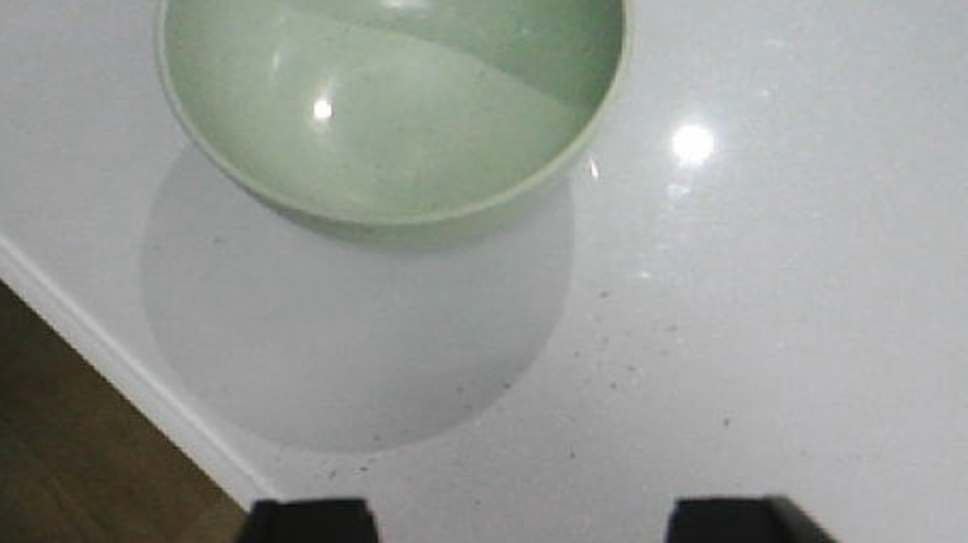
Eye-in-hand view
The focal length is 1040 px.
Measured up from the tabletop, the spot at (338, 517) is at 19 cm.
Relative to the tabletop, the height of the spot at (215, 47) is 5 cm.
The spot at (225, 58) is 4 cm above the tabletop.
